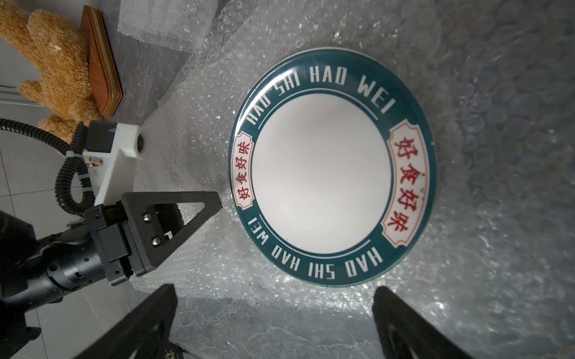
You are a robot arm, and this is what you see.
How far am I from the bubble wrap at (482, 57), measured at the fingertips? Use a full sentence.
The separation between the fingertips and the bubble wrap at (482, 57) measures 0.164 meters.
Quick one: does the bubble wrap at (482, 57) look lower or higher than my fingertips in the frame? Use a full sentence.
In the frame, the bubble wrap at (482, 57) appears higher than the fingertips.
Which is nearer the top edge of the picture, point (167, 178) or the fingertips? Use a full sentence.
Point (167, 178) is closer to the top edge than the fingertips.
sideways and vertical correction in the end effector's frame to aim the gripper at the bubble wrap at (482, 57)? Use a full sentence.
The in-plane displacement from the gripper axis to the bubble wrap at (482, 57) amounts to 0.114 meters right and 0.095 meters up.
